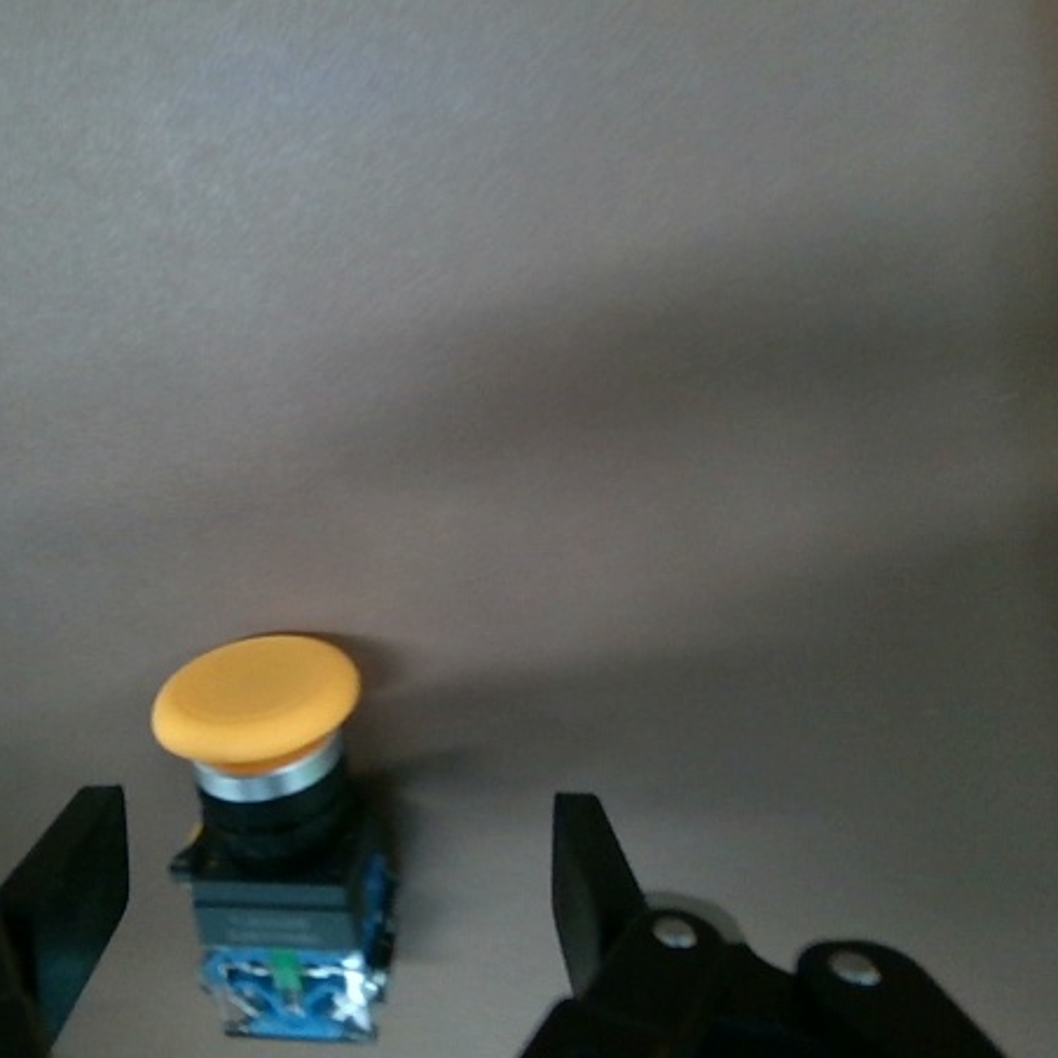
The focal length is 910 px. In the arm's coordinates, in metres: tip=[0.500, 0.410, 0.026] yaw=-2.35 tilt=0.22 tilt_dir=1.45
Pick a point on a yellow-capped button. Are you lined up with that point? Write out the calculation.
Yellow-capped button: at (265, 811)
Spot straight below the gripper: (357, 802)
Gap right in the image ≈ -0.013 m
Gap up in the image ≈ 0.005 m
Image right, in the arm's axes = (cos(yaw), sin(yaw)) = (cos(-2.35), sin(-2.35)) = (-0.703, -0.711)
Image up, in the arm's axes = (-sin(yaw), cos(yaw)) = (0.711, -0.703)
Move = gap right × image right + gap up × image up = -0.013 × (-0.703, -0.711) + 0.005 × (0.711, -0.703) = (0.013, 0.006) m
Goal = tip + move = (0.500, 0.410) + (0.013, 0.006) = (0.513, 0.416) m
Length of the move = √(0.013² + 0.006²) = 0.014 m
Lined up (within 0.02 m)? 0.014 < 0.02, so yes
